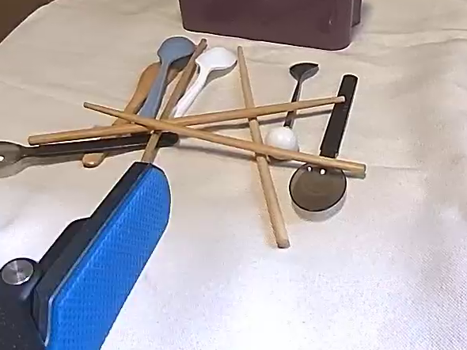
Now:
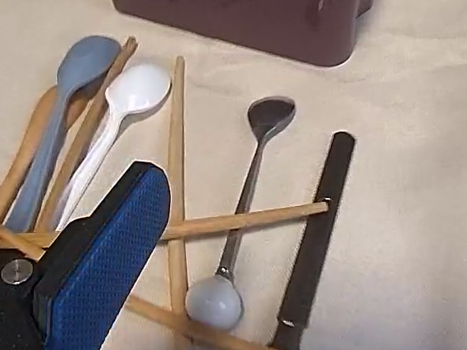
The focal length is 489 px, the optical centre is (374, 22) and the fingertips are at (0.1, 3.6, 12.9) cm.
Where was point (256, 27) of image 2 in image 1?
[287, 33]
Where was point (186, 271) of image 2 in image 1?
[261, 131]
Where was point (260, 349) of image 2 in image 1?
[313, 157]
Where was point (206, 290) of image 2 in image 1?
[278, 132]
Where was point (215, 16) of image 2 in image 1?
[258, 29]
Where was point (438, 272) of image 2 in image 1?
[413, 128]
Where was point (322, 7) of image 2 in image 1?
[330, 23]
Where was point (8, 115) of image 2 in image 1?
[116, 82]
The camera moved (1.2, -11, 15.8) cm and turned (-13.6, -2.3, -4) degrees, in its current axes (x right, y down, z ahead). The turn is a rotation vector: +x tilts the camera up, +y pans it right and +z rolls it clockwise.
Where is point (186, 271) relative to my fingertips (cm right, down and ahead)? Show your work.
Same point in image 1: (261, 131)
Lens distortion: too large to triangulate
Estimated depth ≈ 17.5 cm
Right of the camera ≈ -7.9 cm
Down from the camera ≈ 10.5 cm
Offset = (right, down, depth) − fingertips = (-7.9, 10.5, 17.5) − (0.1, 3.6, 12.9) = (-8.0, 6.9, 4.6) cm
Between the fingers? no
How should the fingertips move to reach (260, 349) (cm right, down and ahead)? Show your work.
Same point in image 1: (313, 157)
Lens distortion: too large to triangulate
Estimated depth ≈ 14.8 cm
Right of the camera ≈ -4.2 cm
Down from the camera ≈ 12.1 cm
Offset = (right, down, depth) − fingertips = (-4.2, 12.1, 14.8) − (0.1, 3.6, 12.9) = (-4.3, 8.5, 1.9) cm
Between the fingers? no
